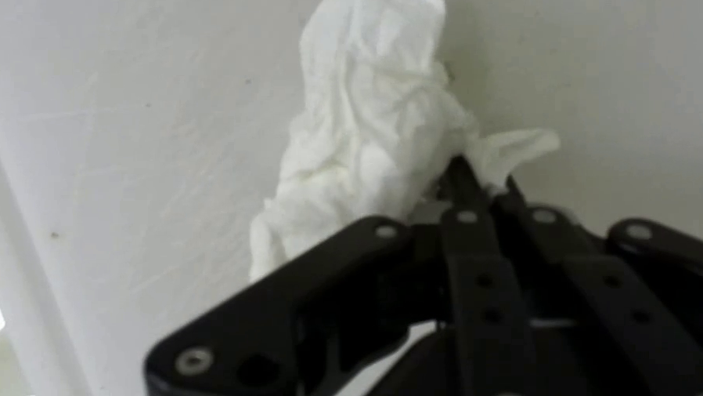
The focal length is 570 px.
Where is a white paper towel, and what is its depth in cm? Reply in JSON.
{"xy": [383, 126], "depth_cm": 14.9}
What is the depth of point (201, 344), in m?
0.088
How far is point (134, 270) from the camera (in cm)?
19.6
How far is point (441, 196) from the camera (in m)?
0.155
